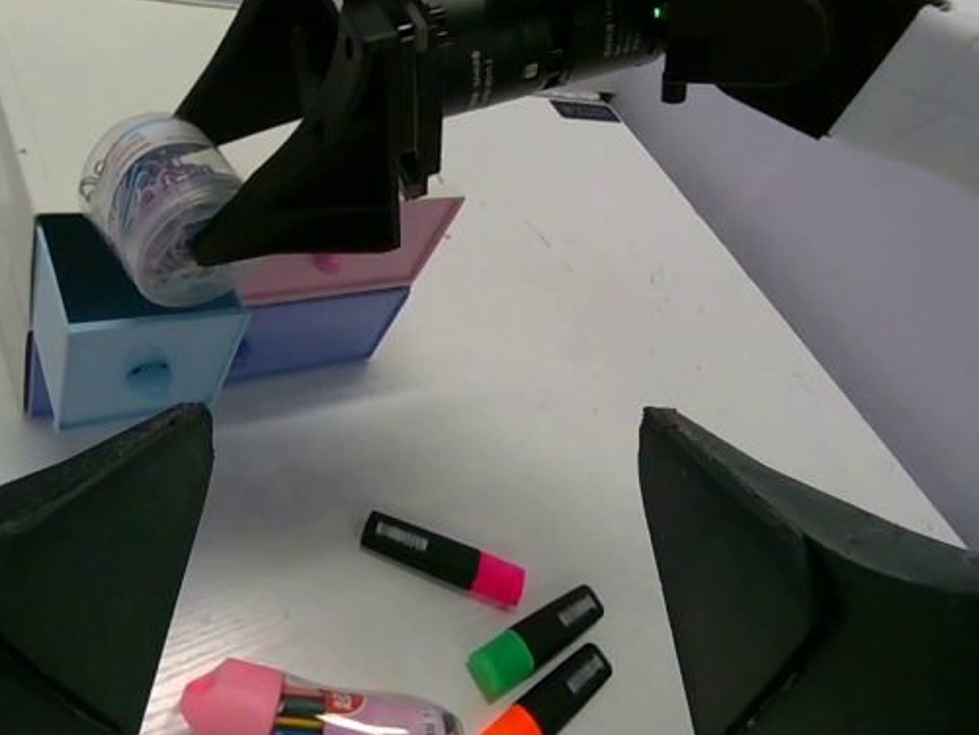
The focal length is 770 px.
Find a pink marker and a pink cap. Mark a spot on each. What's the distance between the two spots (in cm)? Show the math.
Pink marker: pixel (495, 579), depth: about 47.0 cm
Pink cap: pixel (231, 702), depth: about 34.5 cm
Gap in the image plane: about 12.8 cm
Depth gap = 47.0 - 34.5 = 12.5 cm
Straight-line distance = sqrt(gap in the image plane^2 + depth gap^2) = sqrt(12.8^2 + 12.5^2) = 17.9 cm
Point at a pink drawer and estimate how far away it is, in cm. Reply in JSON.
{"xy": [282, 276], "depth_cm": 42.6}
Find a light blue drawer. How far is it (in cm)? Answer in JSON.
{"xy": [122, 358], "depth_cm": 32.2}
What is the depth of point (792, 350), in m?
0.82
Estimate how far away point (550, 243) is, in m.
0.74
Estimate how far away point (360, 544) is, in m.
0.46
